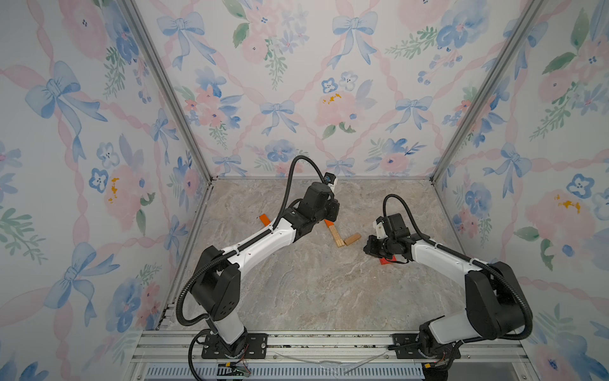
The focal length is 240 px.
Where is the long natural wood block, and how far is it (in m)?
(337, 237), 1.003 m
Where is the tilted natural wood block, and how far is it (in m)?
(352, 238), 1.004 m
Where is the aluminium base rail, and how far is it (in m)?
(356, 356), 0.745 m
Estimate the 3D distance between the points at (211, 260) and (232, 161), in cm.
80.1
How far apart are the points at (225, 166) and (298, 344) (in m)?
0.884
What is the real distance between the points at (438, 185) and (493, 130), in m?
0.409
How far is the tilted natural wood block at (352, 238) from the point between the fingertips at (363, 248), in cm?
9.0
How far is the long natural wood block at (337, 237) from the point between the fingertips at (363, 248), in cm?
12.5
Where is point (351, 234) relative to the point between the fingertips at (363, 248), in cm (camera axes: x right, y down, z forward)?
-2.9, -4.1, 10.0
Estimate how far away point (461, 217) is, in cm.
106.7
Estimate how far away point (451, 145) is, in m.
1.092
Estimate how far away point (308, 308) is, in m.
0.835
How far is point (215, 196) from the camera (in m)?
1.162
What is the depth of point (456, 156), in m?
1.110
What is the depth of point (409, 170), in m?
1.240
